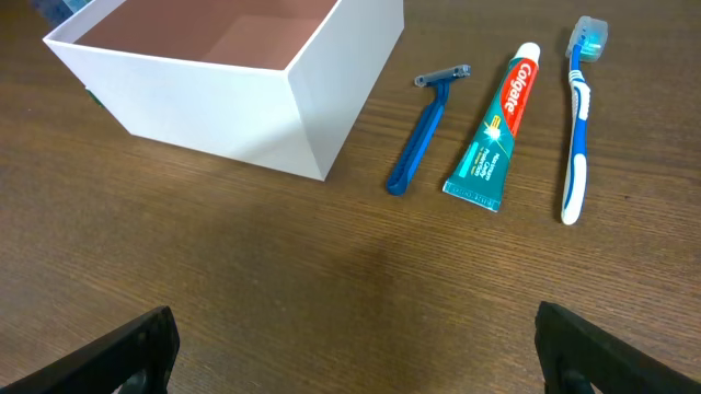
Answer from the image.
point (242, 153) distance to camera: 26.8 centimetres
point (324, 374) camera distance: 18.5 centimetres
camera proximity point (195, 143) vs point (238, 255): Point (238, 255)
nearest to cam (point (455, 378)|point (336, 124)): Point (455, 378)
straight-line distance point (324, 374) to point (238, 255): 9.5 centimetres
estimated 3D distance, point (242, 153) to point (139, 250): 9.9 centimetres
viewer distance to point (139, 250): 24.9 centimetres
